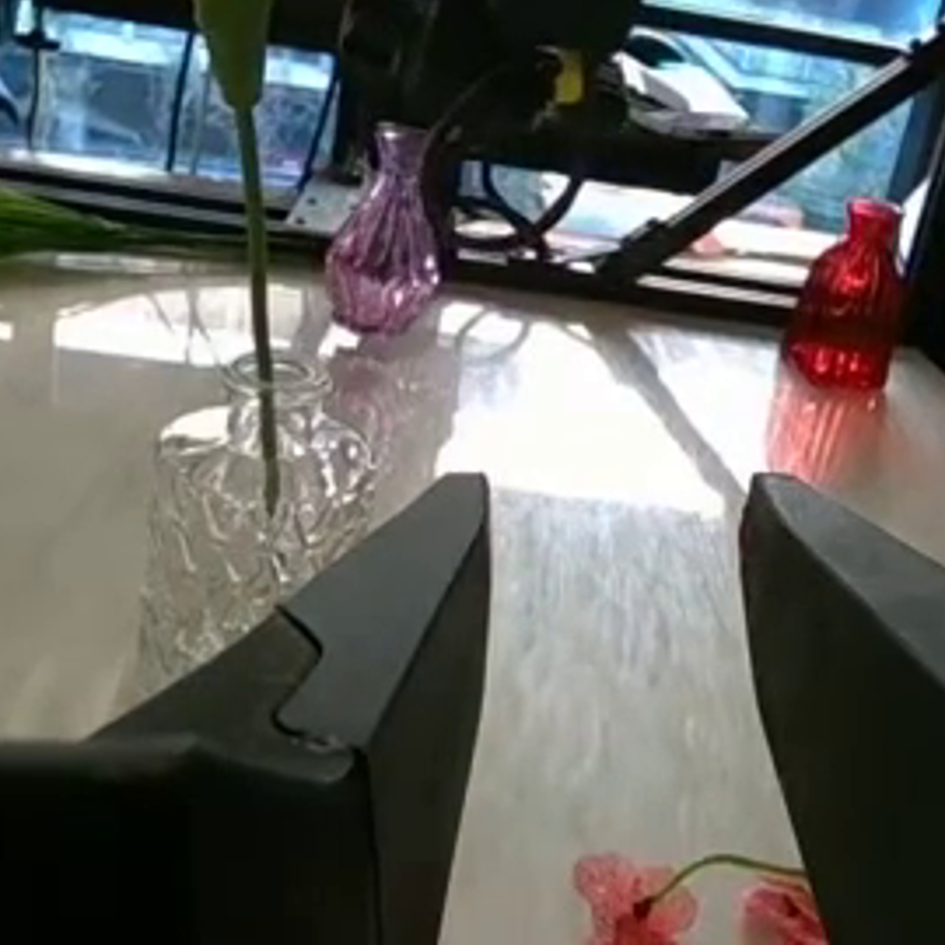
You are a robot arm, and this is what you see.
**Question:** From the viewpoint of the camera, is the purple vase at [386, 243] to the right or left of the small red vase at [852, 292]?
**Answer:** Left.

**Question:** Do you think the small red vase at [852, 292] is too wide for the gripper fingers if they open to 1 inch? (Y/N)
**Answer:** Y.

